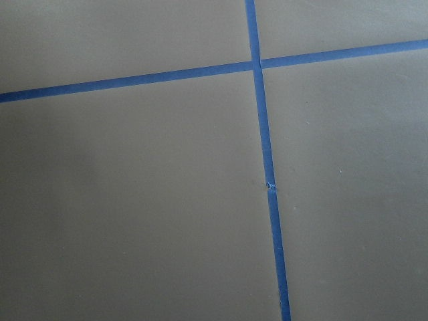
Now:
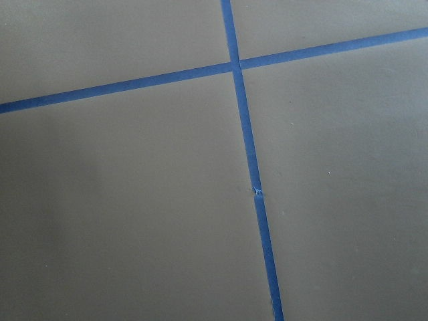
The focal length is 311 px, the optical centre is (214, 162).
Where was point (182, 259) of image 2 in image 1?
[195, 248]
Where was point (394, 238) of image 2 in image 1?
[399, 238]
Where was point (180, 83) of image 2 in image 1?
[202, 79]
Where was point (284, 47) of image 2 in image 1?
[304, 49]
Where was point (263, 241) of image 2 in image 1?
[273, 235]
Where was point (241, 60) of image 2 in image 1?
[261, 60]
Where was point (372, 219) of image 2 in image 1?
[380, 218]
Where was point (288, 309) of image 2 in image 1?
[295, 302]
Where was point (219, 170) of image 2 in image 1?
[235, 164]
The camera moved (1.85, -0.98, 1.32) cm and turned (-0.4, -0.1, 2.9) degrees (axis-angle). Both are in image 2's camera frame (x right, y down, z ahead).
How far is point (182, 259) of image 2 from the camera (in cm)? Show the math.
Same point in image 1: (195, 248)
Lens distortion: small
With the camera's turn undone = (195, 248) rotated by (0.4, 0.1, -2.9) degrees = (200, 246)
Disparity in x = 200 - 182 = 18 px
Pixels from centre = 200 - 214 = -14 px
Depth = (focal length × move right - pixels from centre × move ahead) / disparity = (311 × 1.85 - (-14) × 1.32) / 18 = (575.35 - (-18.48)) / 18 = 593.83 / 18 = 33.0 cm
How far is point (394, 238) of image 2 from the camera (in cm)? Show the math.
Same point in image 1: (399, 238)
Lens distortion: small
With the camera's turn undone = (399, 238) rotated by (0.4, 0.1, -2.9) degrees = (403, 226)
Disparity in y = 226 - 238 = -12 px
Pixels from centre = 226 - 162 = 64 px
Depth = (focal length × move down - pixels from centre × move ahead) / disparity = (311 × (-0.98) - 64 × 1.32) / (-12) = (-304.78 - 84.48) / (-12) = -389.26 / (-12) = 32.4 cm
